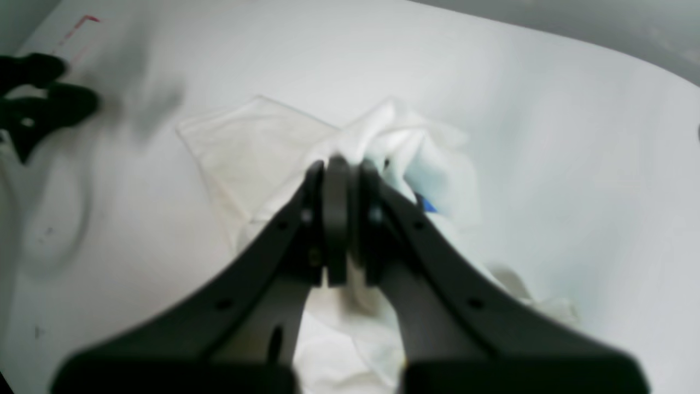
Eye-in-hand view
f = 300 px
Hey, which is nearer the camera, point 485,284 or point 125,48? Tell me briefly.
I'd say point 485,284.
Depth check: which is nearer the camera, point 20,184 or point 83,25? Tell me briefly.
The nearer one is point 20,184.
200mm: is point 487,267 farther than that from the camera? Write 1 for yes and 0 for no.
1
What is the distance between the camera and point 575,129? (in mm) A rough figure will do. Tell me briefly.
It's 351mm away.
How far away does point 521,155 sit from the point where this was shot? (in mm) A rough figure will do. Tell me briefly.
I'd say 349mm.
